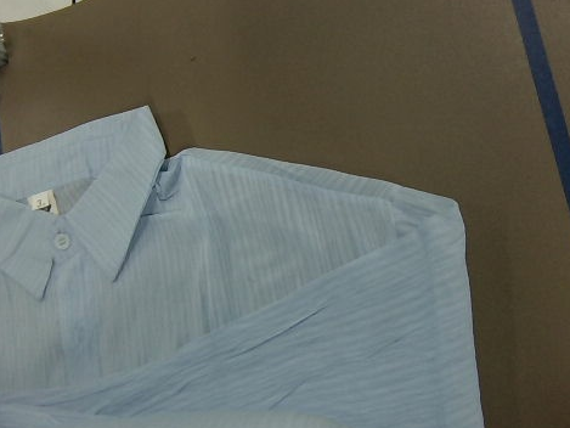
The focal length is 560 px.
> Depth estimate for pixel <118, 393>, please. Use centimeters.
39.2 centimeters
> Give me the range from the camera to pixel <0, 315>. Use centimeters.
44.0 centimeters
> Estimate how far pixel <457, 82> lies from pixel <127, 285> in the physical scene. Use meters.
0.257 meters
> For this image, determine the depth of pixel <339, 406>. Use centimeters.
33.3 centimeters
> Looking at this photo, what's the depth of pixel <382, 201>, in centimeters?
33.2 centimeters
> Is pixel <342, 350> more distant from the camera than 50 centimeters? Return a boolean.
false
